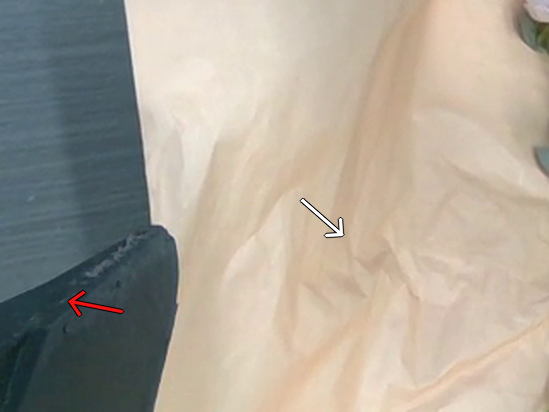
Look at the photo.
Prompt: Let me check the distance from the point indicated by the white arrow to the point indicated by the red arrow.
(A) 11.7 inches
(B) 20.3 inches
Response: (A) 11.7 inches

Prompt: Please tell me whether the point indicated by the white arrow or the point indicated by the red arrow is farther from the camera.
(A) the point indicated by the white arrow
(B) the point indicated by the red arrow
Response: (A) the point indicated by the white arrow

